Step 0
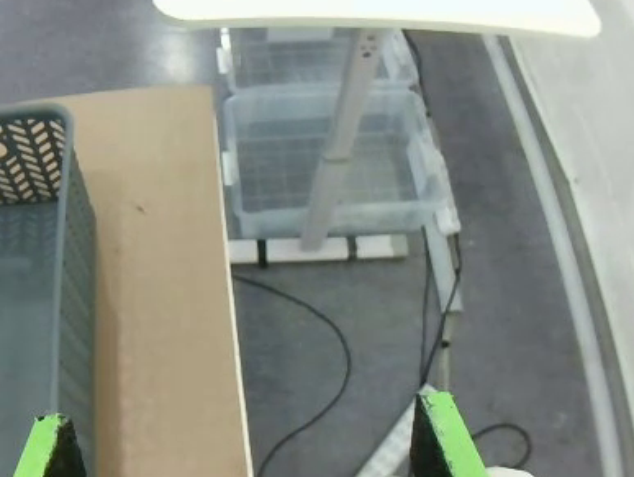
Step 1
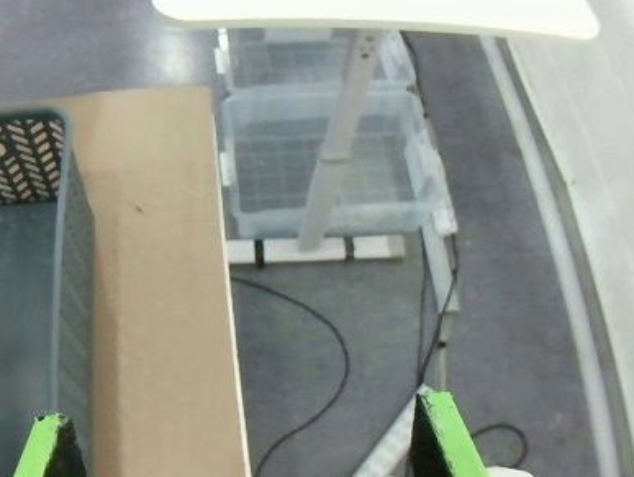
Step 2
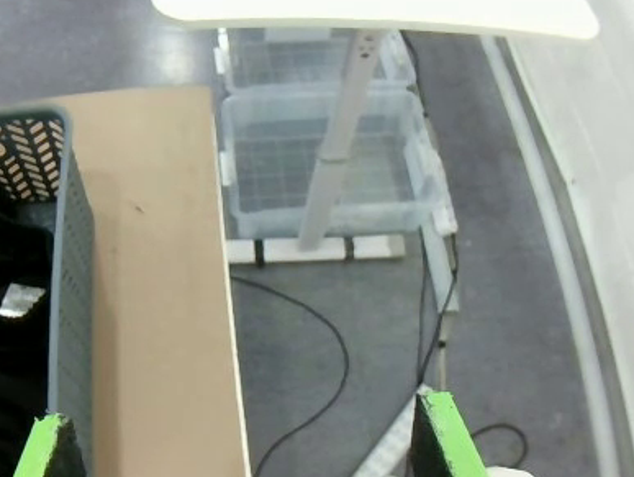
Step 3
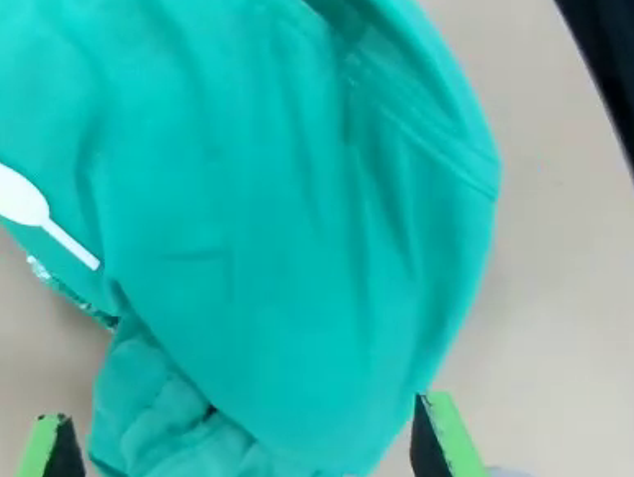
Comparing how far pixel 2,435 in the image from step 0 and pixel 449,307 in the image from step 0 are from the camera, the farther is pixel 449,307 in the image from step 0.
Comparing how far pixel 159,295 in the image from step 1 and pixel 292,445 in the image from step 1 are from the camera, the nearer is pixel 159,295 in the image from step 1.
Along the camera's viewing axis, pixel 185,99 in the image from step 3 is sixteen centimetres out.
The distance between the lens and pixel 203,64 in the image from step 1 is one hundred seventy-two centimetres.
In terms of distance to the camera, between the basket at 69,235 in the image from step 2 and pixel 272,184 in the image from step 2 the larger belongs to pixel 272,184 in the image from step 2.
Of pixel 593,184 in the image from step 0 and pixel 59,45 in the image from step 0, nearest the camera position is pixel 593,184 in the image from step 0.
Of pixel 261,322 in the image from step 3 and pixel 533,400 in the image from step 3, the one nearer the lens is pixel 261,322 in the image from step 3.
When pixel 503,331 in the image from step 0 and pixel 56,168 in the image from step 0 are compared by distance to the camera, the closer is pixel 56,168 in the image from step 0.
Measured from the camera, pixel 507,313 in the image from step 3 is twenty-nine centimetres away.
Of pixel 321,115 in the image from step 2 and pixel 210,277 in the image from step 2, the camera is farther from pixel 321,115 in the image from step 2.
